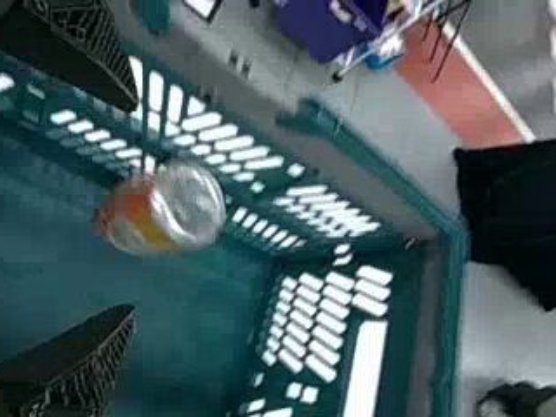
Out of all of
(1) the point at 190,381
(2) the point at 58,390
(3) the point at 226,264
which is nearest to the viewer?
(2) the point at 58,390

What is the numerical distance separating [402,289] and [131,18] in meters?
0.275

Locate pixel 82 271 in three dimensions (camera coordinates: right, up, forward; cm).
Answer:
(-18.2, -5.9, 35.5)

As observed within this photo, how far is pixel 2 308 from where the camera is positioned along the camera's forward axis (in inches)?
12.35

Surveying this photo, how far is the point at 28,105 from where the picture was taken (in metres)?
0.306

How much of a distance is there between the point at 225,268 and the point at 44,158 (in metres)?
0.215

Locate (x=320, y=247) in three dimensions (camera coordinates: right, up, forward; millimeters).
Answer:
(48, -44, 421)

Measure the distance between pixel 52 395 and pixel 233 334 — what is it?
1.068ft

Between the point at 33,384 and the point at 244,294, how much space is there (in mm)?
340

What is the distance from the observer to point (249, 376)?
0.436 m

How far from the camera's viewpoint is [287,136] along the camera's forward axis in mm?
254

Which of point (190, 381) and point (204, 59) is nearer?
point (204, 59)

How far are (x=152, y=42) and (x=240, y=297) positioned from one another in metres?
0.317

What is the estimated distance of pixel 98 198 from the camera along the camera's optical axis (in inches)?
14.73

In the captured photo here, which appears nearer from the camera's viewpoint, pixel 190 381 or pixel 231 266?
pixel 190 381

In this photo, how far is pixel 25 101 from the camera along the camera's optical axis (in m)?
0.301

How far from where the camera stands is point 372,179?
27.2 cm

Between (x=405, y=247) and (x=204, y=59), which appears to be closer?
(x=204, y=59)

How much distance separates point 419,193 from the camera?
288 millimetres

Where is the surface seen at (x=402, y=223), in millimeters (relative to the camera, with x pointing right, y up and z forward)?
(106, -13, 316)

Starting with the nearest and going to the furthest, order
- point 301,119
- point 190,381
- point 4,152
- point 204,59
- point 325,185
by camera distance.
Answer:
point 204,59 < point 301,119 < point 325,185 < point 4,152 < point 190,381

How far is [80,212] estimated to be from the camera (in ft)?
1.191

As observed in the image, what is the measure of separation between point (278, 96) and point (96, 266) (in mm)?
254
